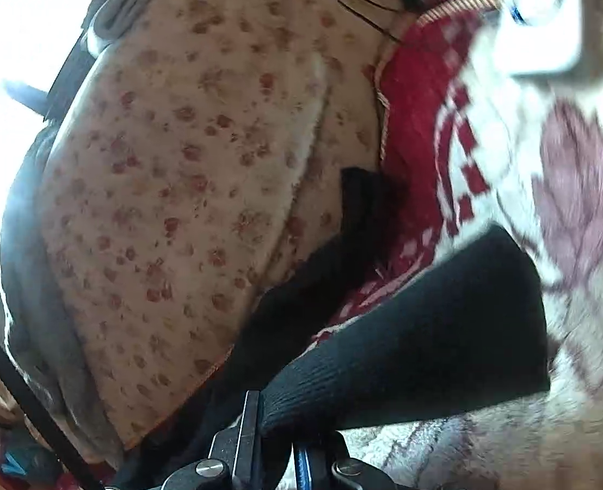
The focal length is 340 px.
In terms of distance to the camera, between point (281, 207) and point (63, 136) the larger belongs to point (63, 136).
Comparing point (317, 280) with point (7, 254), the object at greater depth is point (7, 254).
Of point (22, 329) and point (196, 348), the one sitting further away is point (22, 329).
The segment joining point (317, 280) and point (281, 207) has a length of 112 mm.
